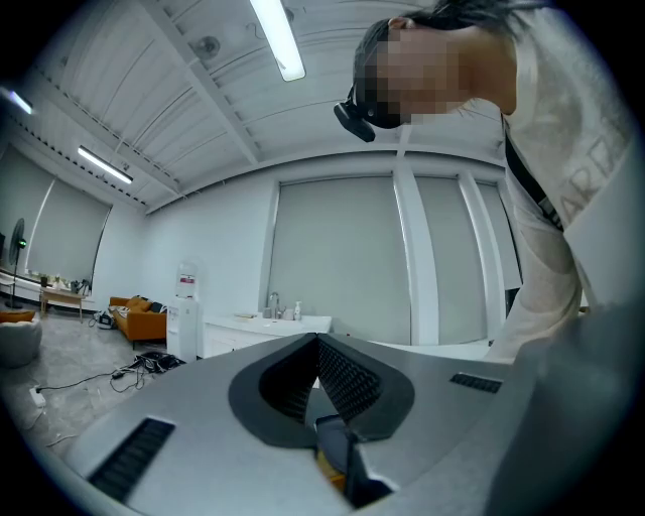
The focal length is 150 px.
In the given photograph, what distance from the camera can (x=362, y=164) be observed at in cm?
175.5

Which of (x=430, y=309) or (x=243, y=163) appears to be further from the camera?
(x=243, y=163)

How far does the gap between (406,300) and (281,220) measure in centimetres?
179.1

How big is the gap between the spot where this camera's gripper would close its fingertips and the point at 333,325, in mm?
1552

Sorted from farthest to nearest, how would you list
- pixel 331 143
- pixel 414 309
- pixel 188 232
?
pixel 188 232
pixel 331 143
pixel 414 309

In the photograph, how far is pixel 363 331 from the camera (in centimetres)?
144.9

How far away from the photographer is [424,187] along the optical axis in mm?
1705

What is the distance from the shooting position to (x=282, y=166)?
1.976 meters

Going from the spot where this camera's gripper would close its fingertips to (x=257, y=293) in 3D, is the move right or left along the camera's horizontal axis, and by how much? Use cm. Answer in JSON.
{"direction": "left", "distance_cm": 70.2}

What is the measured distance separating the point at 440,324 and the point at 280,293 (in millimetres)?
1822

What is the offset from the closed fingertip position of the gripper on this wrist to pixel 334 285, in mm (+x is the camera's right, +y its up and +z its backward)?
(129, -250, -1507)

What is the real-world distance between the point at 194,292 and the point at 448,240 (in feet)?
11.006

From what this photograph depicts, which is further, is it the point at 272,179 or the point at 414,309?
the point at 272,179

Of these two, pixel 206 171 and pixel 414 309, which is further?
pixel 206 171

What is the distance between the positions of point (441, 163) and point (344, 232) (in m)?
1.694

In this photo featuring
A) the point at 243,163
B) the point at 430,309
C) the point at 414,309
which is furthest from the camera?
the point at 243,163

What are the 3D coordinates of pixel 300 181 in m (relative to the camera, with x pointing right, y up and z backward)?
(-0.297, 1.102, -2.048)

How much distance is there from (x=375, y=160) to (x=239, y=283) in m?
2.281

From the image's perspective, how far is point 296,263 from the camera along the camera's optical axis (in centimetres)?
175.3

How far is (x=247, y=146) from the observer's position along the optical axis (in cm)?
155.6

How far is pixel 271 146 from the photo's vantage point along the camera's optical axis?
5.824 ft

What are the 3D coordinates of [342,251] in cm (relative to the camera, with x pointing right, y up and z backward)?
(23.5, 7.2, -169.5)

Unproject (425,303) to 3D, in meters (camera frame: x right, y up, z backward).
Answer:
(1.015, -0.449, -1.269)

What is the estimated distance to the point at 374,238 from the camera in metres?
1.669

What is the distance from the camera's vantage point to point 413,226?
1.470 metres

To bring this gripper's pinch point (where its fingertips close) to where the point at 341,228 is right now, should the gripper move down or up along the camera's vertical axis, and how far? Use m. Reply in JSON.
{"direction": "up", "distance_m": 0.405}

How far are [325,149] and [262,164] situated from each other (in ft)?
2.923
